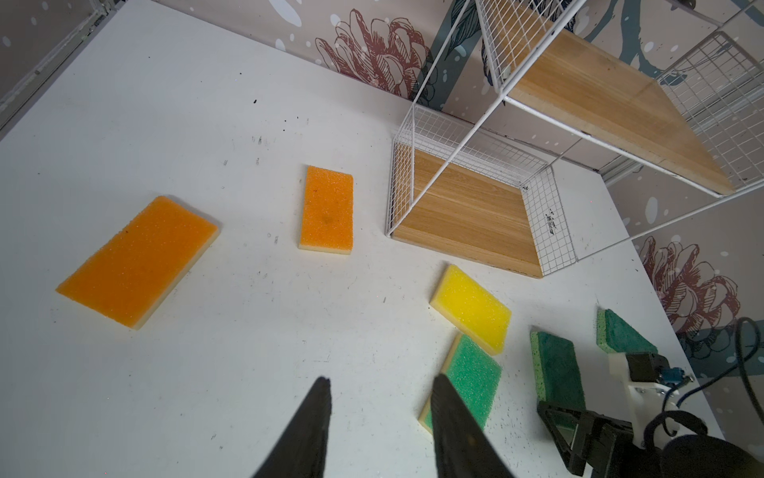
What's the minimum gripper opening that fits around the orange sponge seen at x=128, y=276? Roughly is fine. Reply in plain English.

Side to side, the width of the orange sponge seen at x=128, y=276 is about 72 mm.

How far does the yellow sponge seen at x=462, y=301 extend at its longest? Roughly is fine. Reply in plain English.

The estimate for the length of the yellow sponge seen at x=462, y=301 is 118 mm.

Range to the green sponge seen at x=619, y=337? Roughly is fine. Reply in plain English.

Measured from the camera, the green sponge seen at x=619, y=337 is 473 mm away.

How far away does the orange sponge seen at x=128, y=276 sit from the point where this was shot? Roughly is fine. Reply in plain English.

The camera sees the orange sponge seen at x=128, y=276 at a depth of 254 mm.

